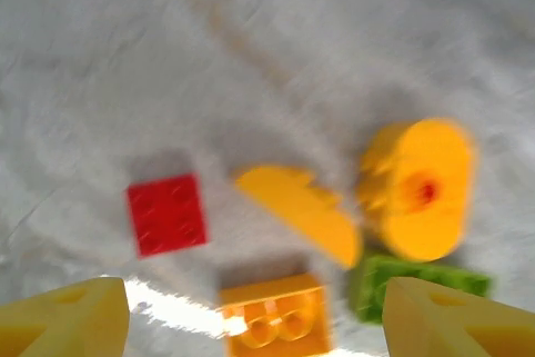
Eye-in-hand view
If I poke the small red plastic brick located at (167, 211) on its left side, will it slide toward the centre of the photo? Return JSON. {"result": "yes"}
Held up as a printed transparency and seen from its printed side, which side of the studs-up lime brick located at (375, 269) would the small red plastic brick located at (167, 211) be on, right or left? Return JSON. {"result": "left"}
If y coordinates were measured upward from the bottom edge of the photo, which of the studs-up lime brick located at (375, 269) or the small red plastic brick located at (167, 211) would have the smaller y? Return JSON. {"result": "the studs-up lime brick"}
